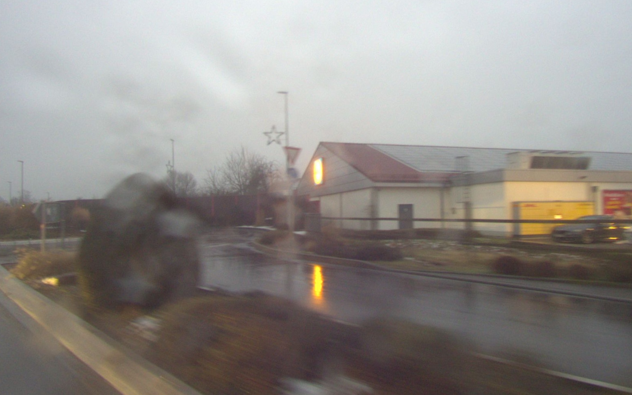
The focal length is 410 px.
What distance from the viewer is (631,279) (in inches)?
303

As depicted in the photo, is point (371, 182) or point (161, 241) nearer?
point (161, 241)

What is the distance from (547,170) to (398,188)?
9074mm

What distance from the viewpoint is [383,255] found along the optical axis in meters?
11.2

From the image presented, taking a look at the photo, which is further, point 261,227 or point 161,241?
point 261,227

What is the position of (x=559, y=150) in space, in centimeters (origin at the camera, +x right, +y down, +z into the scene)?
(1610, -306, 2696)

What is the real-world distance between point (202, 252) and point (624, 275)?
25.6 ft

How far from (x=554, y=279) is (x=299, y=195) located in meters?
17.5

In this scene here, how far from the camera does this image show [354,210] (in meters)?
31.3

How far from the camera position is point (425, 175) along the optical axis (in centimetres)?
2934

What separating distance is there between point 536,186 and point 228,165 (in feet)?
174

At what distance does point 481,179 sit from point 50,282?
2382 cm

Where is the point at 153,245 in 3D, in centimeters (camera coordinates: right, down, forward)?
(-215, 62, 536)

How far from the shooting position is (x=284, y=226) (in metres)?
24.1

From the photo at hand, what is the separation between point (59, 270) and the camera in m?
8.38

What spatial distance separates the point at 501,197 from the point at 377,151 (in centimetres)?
1531

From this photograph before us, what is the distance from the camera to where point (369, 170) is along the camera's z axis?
1192 inches

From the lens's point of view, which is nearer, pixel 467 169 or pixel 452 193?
pixel 467 169

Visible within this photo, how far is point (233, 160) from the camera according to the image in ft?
224

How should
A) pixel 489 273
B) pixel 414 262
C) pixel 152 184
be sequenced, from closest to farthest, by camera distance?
pixel 152 184 → pixel 489 273 → pixel 414 262

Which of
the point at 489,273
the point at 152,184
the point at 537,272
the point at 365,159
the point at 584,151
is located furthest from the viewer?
the point at 365,159

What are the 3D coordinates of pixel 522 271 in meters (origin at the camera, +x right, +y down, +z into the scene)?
(4.59, 1.61, 9.03)

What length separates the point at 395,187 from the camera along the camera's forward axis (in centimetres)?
2794
